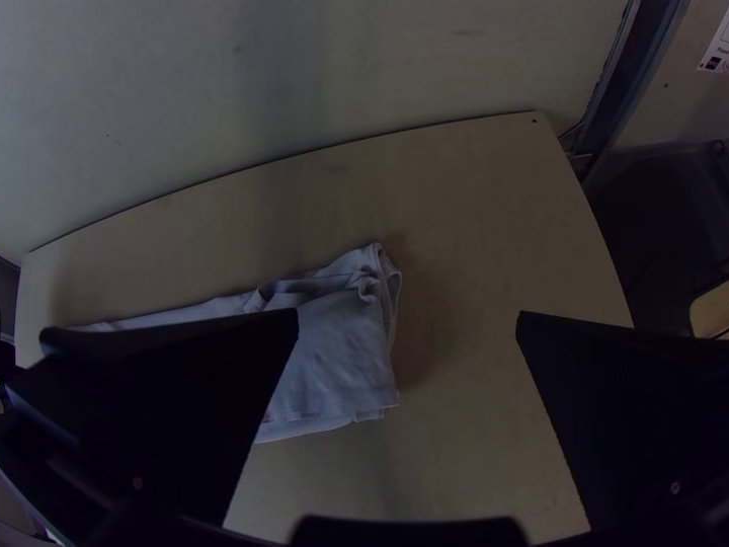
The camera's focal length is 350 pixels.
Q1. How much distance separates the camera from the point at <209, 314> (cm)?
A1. About 40.6cm.

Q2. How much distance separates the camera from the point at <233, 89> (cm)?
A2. About 36.2cm.

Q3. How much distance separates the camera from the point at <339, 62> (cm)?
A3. About 34.9cm.

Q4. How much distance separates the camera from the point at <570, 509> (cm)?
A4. About 27.4cm.

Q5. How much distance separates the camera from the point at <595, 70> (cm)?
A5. About 36.0cm.

